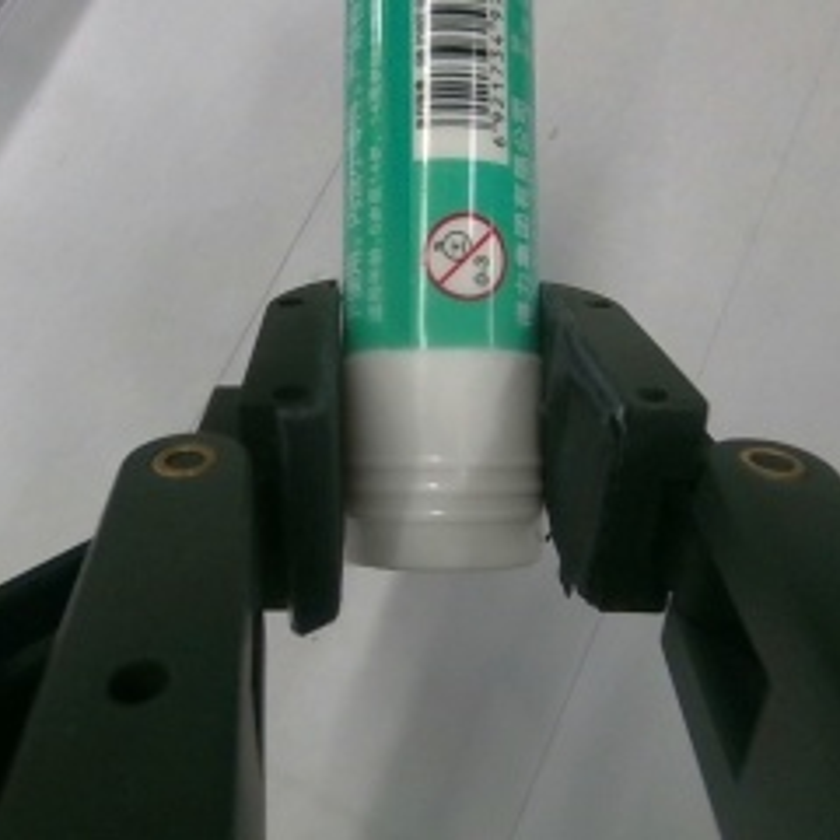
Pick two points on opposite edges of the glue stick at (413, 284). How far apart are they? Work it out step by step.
True size ≈ 2.1 cm
Opposite edges: (346, 286), (535, 283)
Size in pixels = sqrt((535 - 346)^2 + (286 - 283)^2) = 189 px
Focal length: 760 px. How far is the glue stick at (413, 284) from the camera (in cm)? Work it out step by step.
Distance from the camera = focal length * true size / size in pixels = 760 * 2.1 / 189 = 8.4 cm
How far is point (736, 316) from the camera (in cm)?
15.8
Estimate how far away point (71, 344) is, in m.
0.174
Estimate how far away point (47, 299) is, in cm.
17.7
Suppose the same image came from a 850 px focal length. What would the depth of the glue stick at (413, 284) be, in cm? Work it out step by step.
Distance from the camera = focal length * true size / size in pixels = 850 * 2.1 / 189 = 9.4 cm
